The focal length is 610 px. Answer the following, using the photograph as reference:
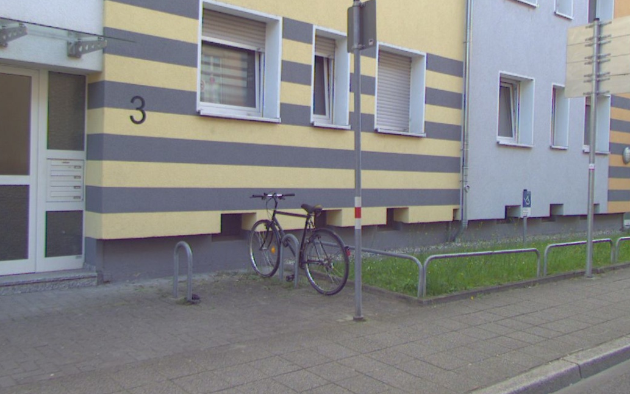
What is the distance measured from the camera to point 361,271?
7548mm

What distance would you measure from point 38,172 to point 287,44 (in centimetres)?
356

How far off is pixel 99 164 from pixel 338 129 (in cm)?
365

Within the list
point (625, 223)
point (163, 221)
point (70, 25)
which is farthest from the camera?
point (625, 223)

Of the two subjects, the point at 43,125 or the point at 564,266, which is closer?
the point at 43,125

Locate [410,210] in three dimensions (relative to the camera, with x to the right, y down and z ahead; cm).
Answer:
(158, 20, 1015)

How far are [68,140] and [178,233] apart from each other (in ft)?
5.42

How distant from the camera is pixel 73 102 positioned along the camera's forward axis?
6.55m

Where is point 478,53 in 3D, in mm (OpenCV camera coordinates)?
(3011, -2544, 11227)

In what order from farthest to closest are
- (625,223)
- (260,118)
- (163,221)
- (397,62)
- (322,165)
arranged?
(625,223), (397,62), (322,165), (260,118), (163,221)

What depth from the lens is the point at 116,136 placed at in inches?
255

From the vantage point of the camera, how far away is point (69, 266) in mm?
6690

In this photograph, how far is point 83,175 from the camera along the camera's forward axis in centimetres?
673

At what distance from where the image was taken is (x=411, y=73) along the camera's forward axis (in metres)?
10.4

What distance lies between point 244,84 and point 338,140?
157cm

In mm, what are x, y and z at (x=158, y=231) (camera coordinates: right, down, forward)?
(-1807, 379, 6931)

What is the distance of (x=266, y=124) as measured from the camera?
7961mm

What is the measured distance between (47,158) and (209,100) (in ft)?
7.07

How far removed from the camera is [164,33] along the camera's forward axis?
685 centimetres

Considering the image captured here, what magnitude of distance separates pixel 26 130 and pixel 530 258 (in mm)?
7076

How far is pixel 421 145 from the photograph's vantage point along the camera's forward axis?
1025cm

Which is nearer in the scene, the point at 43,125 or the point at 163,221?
the point at 43,125

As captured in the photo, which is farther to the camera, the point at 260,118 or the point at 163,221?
the point at 260,118
